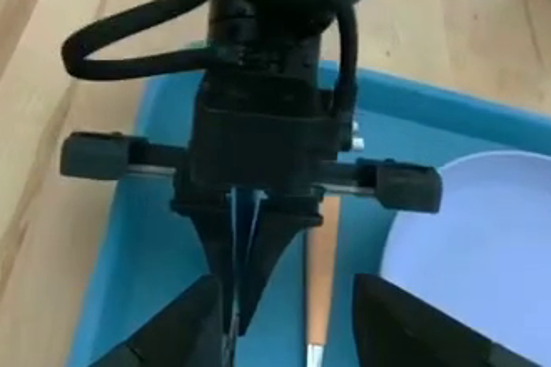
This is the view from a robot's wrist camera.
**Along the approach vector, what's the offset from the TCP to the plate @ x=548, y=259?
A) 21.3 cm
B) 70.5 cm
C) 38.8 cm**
A) 21.3 cm

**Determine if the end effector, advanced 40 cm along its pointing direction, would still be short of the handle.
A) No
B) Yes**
A) No

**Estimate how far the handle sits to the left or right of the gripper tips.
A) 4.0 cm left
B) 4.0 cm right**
B) 4.0 cm right

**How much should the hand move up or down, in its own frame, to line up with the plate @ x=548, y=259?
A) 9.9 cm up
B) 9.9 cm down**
B) 9.9 cm down

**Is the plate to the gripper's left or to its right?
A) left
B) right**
B) right

